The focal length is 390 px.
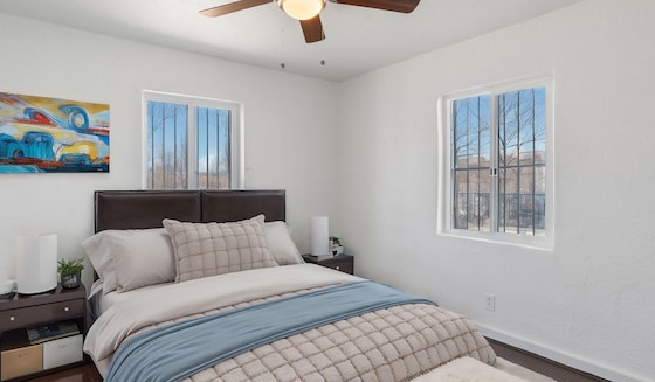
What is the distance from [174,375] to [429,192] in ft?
8.87

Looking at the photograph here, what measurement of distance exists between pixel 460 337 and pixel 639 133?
1669 mm

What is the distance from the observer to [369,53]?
139 inches

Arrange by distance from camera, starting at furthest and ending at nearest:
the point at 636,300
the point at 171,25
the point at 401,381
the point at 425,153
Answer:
1. the point at 425,153
2. the point at 171,25
3. the point at 636,300
4. the point at 401,381

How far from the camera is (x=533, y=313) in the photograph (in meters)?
2.88

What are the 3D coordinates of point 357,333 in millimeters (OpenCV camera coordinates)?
(138, 666, 1834)

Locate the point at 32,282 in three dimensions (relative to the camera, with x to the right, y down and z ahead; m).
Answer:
(-1.93, 0.59, 2.51)

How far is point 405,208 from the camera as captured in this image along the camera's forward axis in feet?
12.5

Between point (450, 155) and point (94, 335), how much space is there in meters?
3.03

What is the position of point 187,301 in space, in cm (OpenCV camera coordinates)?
(-77, 61, 212)

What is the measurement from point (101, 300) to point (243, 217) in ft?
4.46

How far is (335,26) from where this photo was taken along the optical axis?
9.61ft

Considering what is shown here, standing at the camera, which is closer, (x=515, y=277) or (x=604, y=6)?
(x=604, y=6)

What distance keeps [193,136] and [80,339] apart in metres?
1.87

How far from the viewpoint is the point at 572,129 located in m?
2.67

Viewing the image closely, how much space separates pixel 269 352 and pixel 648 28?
9.13 feet

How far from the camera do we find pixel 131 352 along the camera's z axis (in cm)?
173

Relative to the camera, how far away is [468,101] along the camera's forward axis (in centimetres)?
346

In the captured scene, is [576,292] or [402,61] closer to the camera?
[576,292]

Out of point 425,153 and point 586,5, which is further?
point 425,153

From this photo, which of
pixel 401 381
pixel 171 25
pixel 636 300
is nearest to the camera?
pixel 401 381

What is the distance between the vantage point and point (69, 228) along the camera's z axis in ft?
9.55

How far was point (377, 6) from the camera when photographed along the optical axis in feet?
6.58
